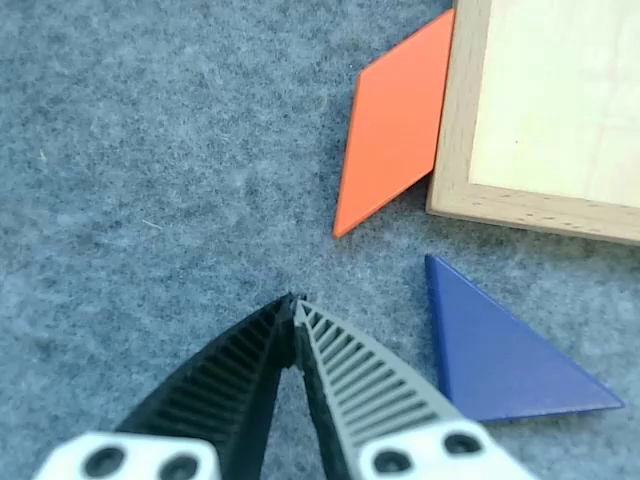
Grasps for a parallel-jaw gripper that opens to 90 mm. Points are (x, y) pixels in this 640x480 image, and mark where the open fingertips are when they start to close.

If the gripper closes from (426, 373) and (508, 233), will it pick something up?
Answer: No

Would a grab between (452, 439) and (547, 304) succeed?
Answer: Yes

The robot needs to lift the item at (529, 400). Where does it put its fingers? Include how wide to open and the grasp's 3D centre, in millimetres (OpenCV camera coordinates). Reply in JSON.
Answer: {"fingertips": [[434, 437], [546, 292]], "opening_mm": 51, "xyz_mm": [47, 35, 126]}

